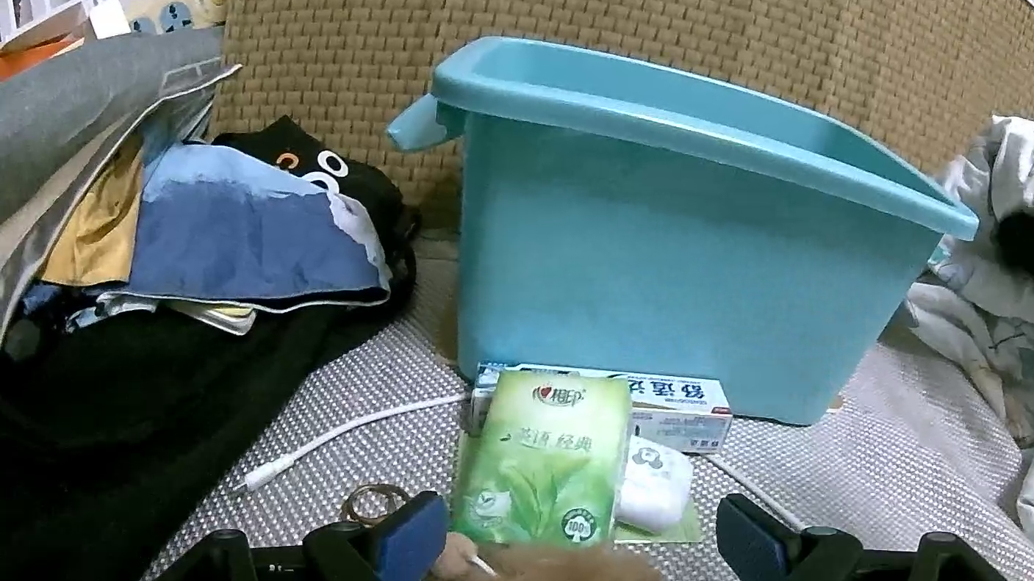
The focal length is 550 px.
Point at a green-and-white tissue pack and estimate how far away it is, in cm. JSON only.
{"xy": [544, 474], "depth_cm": 18.9}
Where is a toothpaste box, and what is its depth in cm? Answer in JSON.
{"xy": [683, 414], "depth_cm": 25.1}
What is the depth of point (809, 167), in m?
0.186
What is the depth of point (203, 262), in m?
0.222
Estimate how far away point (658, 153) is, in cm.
19.4
